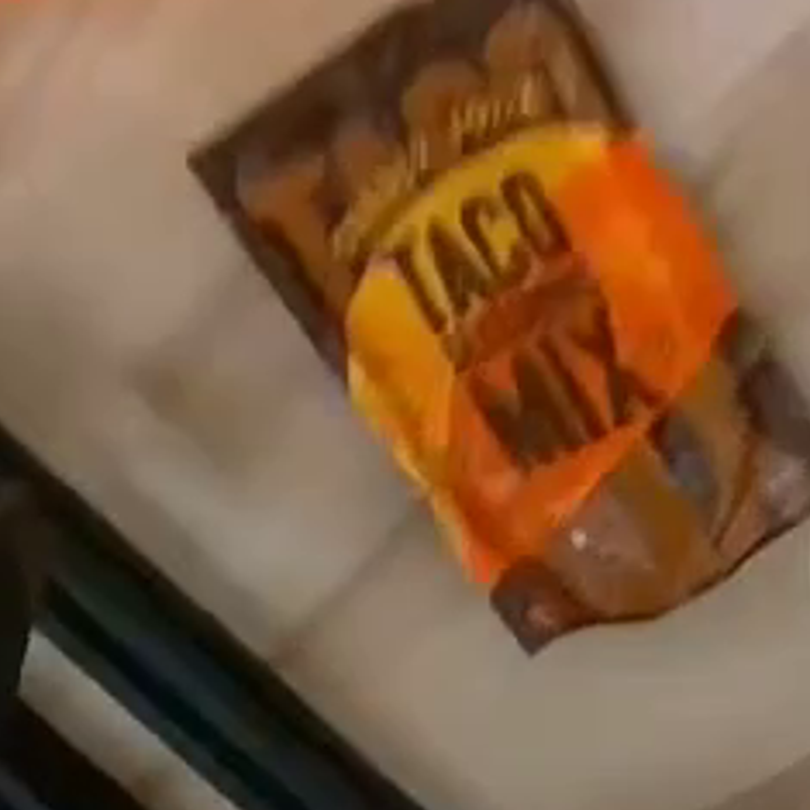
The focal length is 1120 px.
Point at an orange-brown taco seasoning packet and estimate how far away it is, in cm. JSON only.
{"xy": [449, 201], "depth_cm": 21.8}
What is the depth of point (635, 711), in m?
0.252
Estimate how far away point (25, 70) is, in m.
0.230
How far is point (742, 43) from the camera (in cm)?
20.6
